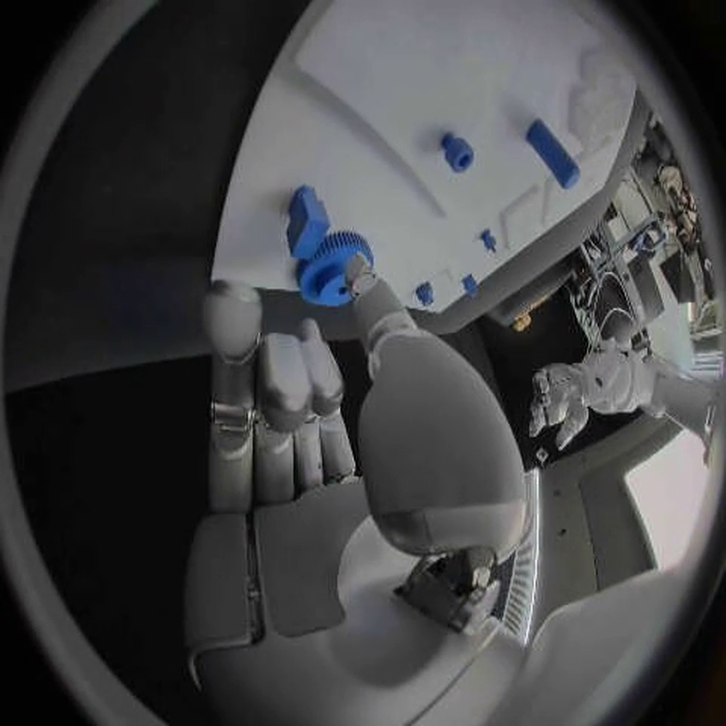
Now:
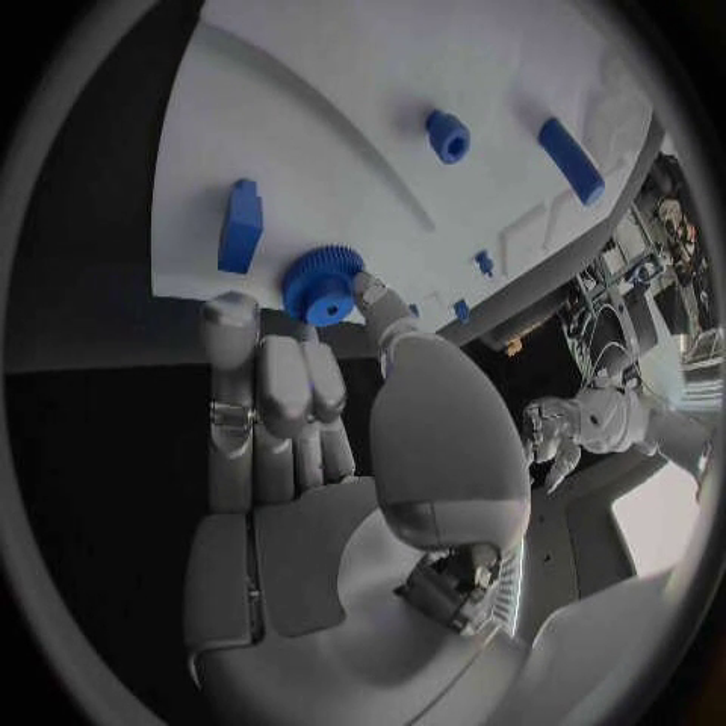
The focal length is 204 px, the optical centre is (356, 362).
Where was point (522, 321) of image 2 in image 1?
[530, 294]
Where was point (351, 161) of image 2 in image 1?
[385, 170]
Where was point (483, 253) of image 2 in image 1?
[486, 231]
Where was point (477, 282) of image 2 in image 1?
[483, 257]
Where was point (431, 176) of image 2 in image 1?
[443, 176]
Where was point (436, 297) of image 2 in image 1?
[447, 273]
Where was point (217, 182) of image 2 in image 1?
[282, 188]
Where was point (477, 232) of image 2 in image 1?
[480, 214]
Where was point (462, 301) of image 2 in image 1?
[470, 276]
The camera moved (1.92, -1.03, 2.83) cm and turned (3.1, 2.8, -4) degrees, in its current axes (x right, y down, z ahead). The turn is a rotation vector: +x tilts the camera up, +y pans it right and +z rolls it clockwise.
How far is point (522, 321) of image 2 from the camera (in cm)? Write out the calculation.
Same point in image 1: (530, 294)
Lens distortion: too large to triangulate
Depth by eye ≈ 111.8 cm
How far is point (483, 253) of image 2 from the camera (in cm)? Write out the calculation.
Same point in image 1: (486, 231)
Lens distortion: too large to triangulate
Depth by eye ≈ 16.4 cm
